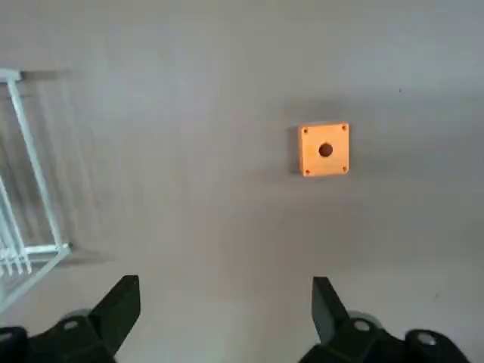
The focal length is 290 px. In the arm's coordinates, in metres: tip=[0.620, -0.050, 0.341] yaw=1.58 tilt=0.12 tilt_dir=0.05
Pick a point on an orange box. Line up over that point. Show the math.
Orange box: pixel (323, 143)
Spot straight below the gripper: (240, 165)
Error right in the picture ≈ 0.128 m
Error up in the picture ≈ 0.039 m
Picture right, in the arm's axes = (cos(yaw), sin(yaw)) = (cos(1.58), sin(1.58)) = (-0.009, 1.000)
Picture up, in the arm's axes = (-sin(yaw), cos(yaw)) = (-1.000, -0.009)
Move = error right × picture right + error up × picture up = 0.128 × (-0.009, 1.000) + 0.039 × (-1.000, -0.009) = (-0.040, 0.128) m
Goal = tip + move = (0.620, -0.050) + (-0.040, 0.128) = (0.580, 0.078) m
Length of the move = √((-0.040)² + 0.128²) = 0.134 m
Already lined up (within 0.02 m)? 0.134 ≥ 0.02, so no
